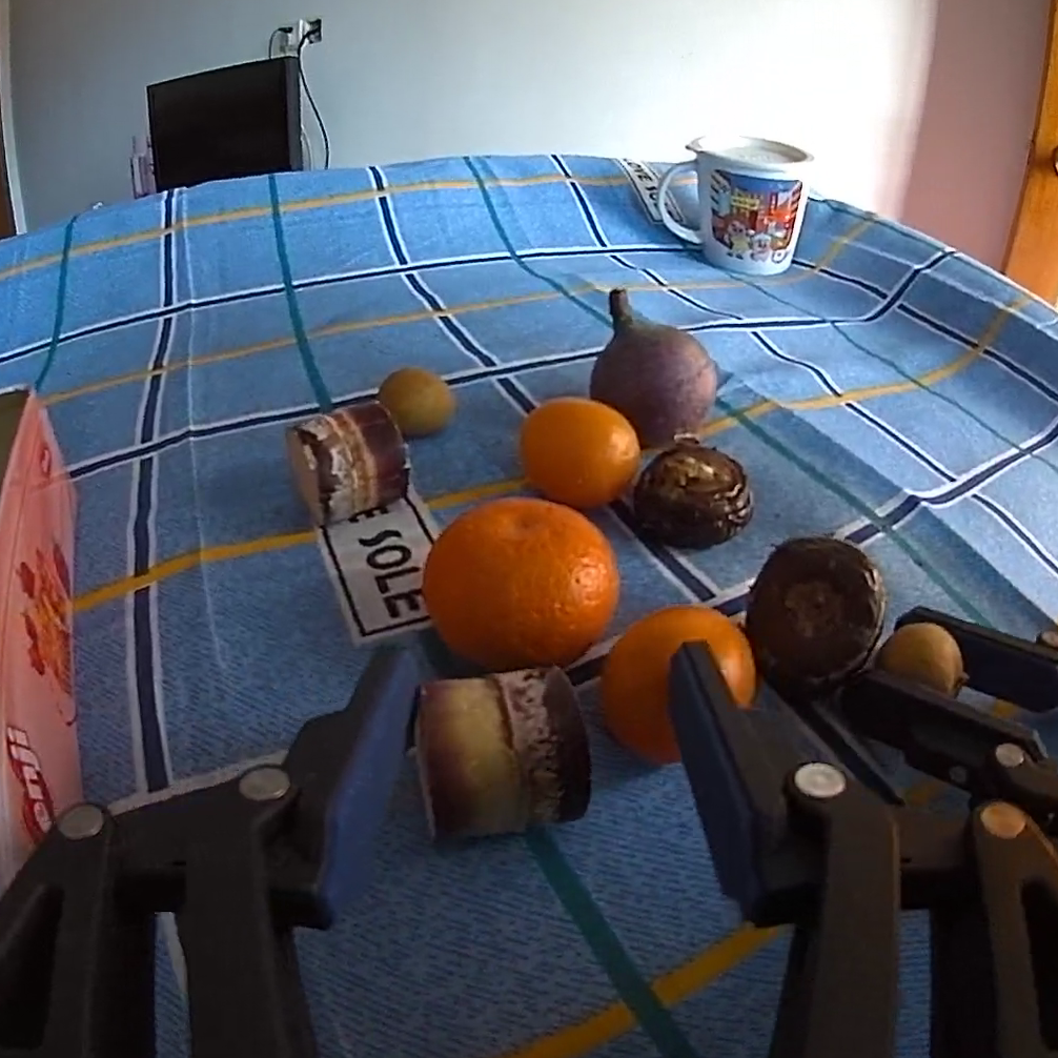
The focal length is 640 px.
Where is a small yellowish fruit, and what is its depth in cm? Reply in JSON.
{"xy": [418, 400], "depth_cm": 23.2}
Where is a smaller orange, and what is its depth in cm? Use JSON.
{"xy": [581, 452], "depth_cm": 19.9}
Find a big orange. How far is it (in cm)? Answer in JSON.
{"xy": [523, 584], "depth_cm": 14.2}
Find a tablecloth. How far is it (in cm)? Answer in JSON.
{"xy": [223, 368], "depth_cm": 27.9}
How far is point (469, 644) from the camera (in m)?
0.14
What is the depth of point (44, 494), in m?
0.16
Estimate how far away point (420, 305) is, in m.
0.35
